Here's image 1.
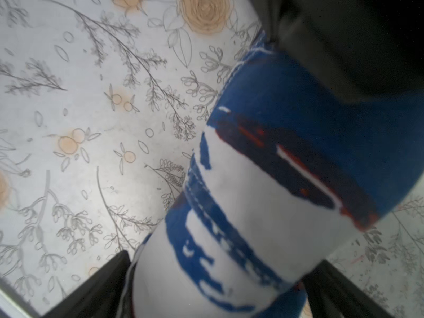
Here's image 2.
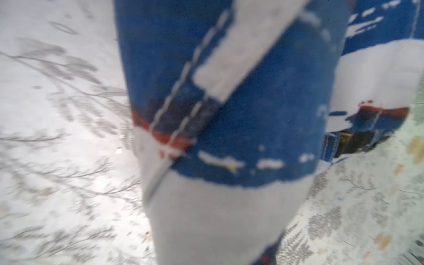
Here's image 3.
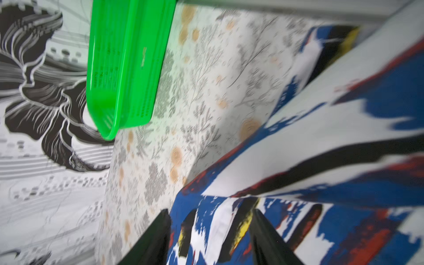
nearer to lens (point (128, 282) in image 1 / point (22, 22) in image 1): Point (128, 282) in image 1.
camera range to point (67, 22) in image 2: 7.7 centimetres.
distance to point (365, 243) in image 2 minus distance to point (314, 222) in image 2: 7.2 centimetres.
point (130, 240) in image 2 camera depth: 12.4 centimetres.
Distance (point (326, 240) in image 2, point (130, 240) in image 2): 27.1 centimetres.
